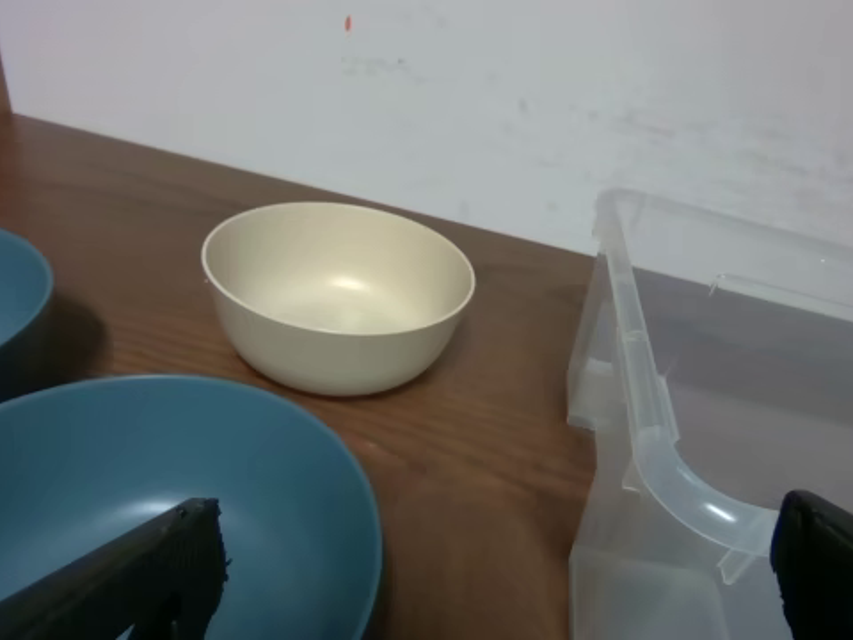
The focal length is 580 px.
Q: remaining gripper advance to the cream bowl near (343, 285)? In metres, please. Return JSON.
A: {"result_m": 0.335}
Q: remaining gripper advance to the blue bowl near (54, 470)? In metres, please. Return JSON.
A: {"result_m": 0.118}
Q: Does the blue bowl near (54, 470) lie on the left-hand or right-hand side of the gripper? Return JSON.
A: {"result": "left"}
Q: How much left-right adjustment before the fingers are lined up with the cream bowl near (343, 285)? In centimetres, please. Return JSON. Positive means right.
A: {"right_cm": -10.9}
